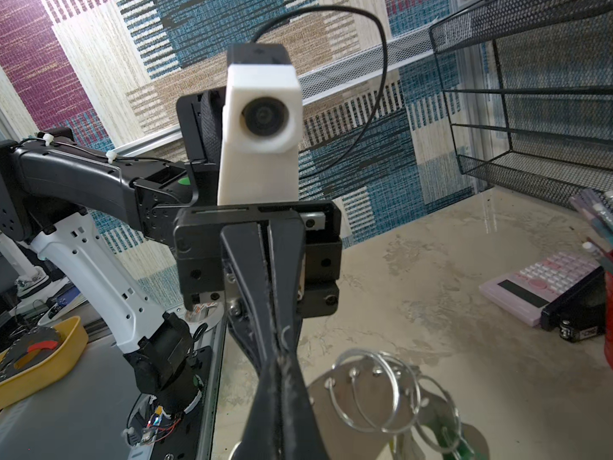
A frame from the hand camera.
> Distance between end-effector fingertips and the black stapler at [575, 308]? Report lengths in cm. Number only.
44.7
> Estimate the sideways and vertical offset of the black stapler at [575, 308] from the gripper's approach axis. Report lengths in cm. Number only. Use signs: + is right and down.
[36.3, 17.7]
